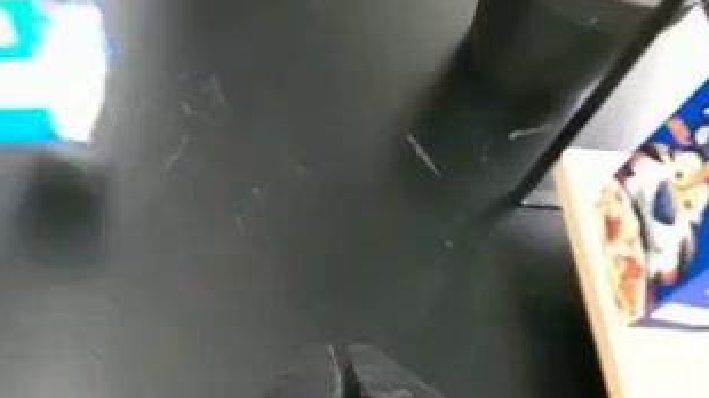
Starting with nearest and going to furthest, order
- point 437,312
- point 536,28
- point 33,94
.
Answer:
point 33,94, point 437,312, point 536,28

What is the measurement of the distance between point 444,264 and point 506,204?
0.193 ft

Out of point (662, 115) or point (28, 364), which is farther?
point (662, 115)

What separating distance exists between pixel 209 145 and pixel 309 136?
56 mm

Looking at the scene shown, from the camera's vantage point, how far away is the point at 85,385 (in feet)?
0.98

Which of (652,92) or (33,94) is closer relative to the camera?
(33,94)

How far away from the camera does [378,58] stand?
18.02 inches

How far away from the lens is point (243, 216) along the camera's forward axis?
0.37 metres

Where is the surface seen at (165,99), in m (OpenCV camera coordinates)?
(-0.101, -0.053, 0.396)

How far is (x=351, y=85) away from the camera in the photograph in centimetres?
43.9

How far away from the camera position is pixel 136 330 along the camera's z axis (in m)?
0.32

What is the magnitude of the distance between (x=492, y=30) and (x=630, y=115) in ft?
0.38

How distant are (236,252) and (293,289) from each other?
0.108ft

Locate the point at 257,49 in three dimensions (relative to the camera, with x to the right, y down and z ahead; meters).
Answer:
(-0.057, -0.086, 0.435)

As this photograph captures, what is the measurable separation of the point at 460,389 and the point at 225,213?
14.1 centimetres

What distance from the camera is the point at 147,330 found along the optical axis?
0.32m

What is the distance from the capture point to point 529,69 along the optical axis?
0.44m

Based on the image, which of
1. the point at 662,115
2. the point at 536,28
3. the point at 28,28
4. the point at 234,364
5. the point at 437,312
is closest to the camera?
the point at 28,28

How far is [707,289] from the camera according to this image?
0.996 ft

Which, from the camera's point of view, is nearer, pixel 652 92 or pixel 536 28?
pixel 536 28

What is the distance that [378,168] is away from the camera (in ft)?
1.34

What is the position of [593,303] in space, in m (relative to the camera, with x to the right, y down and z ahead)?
(0.109, 0.049, 0.353)

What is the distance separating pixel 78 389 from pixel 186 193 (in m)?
0.11
